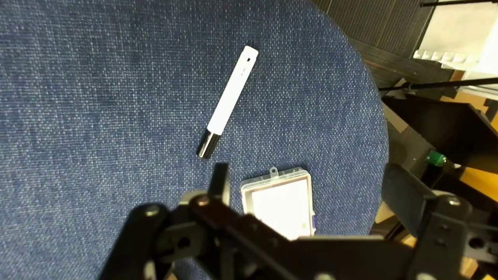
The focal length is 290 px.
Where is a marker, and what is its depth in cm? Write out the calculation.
Pixel: (237, 80)
Opposite edges: (201, 157), (252, 48)
Size in pixels = sqrt((252 - 201)^2 + (157 - 48)^2) = 120 px
Real size ≈ 14.2 cm
Depth = focal length * real size / size in pixels = 290 * 14.2 / 120 = 34.3 cm
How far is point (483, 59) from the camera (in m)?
1.048
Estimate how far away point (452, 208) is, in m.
0.110
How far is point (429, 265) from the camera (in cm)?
7.4
